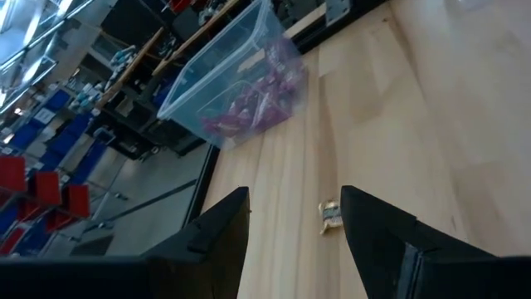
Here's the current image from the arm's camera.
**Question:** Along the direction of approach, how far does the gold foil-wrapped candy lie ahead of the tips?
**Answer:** Still 16 cm.

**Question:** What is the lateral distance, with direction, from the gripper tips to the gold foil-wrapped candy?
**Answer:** 6 cm to the right, more or less.

